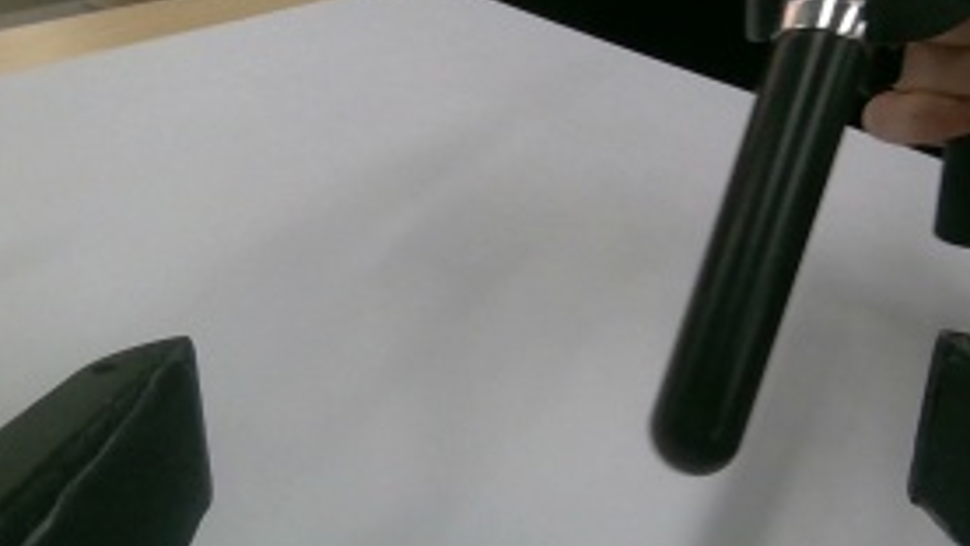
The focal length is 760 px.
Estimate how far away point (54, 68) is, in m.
0.386
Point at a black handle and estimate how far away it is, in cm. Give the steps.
Pixel: (800, 113)
Opposite edges: (682, 470), (826, 34)
Size in pixels = √((826 - 682)² + (470 - 34)²) = 459 px
Real size ≈ 7.7 cm
Distance from the camera = focal length × real size / size in pixels = 760 × 7.7 / 459 = 12.7 cm
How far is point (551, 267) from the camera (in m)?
0.321
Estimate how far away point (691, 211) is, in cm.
38.2
